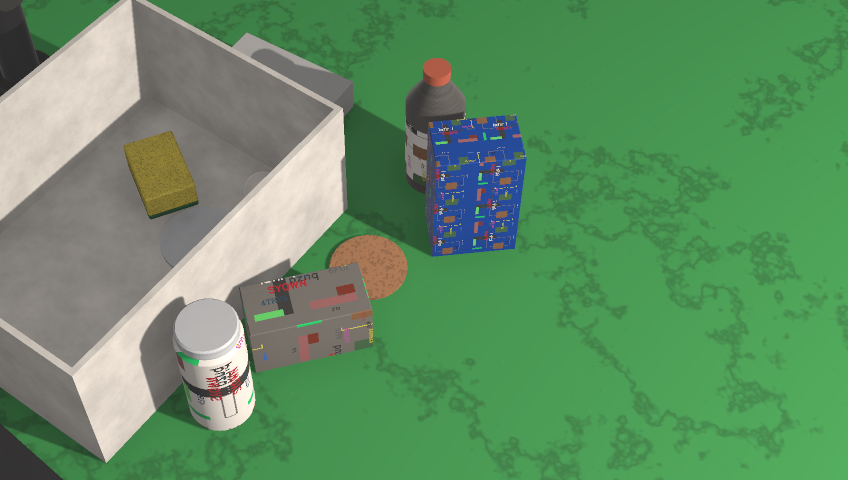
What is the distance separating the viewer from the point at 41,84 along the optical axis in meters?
1.379

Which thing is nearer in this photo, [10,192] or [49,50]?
[10,192]

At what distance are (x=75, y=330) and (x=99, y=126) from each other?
10.50 inches

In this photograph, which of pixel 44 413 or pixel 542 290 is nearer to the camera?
pixel 44 413

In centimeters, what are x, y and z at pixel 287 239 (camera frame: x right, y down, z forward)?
(-14.8, -0.1, 138.4)

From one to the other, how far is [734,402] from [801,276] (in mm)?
190

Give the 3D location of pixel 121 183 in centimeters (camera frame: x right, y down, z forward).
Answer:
(-35.2, -6.6, 149.0)

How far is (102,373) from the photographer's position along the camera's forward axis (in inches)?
46.74

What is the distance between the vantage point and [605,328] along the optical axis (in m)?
1.388

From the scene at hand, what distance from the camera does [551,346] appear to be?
54.05 inches

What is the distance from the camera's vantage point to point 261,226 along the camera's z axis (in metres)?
1.316

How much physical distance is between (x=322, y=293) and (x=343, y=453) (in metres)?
0.165

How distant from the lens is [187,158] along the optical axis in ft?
4.970

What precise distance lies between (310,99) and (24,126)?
316 mm

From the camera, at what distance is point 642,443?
130.6cm

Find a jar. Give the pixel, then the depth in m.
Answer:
(214,364), 1.198 m

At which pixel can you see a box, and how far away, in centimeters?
(307, 316), 130.3 centimeters

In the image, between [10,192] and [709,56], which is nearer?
[10,192]

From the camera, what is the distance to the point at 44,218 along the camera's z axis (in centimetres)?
145.8
